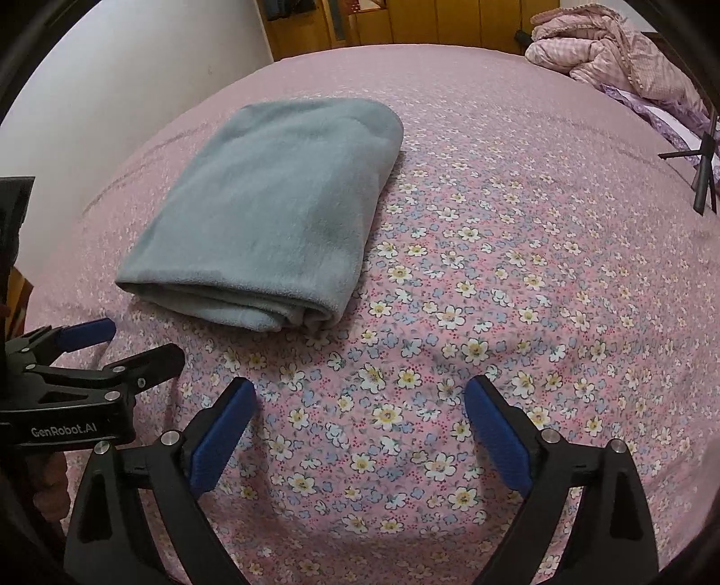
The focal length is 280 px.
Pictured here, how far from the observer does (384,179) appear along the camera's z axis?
6.83 inches

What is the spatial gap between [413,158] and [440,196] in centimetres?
5.5

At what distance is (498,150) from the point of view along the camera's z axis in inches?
7.90

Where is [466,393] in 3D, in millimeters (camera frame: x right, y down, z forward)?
(46, 40, 107)

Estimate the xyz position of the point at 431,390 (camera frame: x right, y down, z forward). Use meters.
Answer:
(0.032, 0.040, 0.114)

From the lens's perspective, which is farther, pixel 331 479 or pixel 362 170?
pixel 362 170

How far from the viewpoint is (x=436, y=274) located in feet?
0.464

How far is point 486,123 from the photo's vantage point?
23.4 cm

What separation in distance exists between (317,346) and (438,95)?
1.213 ft

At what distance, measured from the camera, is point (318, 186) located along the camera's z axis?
0.136 meters

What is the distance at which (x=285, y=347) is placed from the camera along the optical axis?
5.19 inches

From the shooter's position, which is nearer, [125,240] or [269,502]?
[269,502]

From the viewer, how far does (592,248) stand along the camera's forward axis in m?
0.135

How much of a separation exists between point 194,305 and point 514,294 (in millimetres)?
169

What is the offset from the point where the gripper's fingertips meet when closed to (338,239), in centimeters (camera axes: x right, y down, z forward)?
(-1.0, -6.5, 0.2)

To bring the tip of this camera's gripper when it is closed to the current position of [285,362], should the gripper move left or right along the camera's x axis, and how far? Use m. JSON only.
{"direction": "left", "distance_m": 0.036}

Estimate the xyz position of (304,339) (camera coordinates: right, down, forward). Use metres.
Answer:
(-0.026, 0.020, 0.133)

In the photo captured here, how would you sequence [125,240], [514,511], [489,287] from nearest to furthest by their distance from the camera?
[514,511]
[489,287]
[125,240]

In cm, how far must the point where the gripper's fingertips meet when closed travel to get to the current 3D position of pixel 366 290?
4.3

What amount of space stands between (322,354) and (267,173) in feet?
0.374

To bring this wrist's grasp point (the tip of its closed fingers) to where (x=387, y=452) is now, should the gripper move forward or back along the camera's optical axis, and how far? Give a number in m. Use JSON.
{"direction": "back", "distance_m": 0.027}

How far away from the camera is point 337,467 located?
0.101 meters

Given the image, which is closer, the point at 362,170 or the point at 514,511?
the point at 514,511

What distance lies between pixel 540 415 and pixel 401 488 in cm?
6.9

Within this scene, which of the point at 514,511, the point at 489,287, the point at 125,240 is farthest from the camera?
the point at 125,240

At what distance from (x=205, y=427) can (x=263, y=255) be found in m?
0.079

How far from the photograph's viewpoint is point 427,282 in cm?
14.0
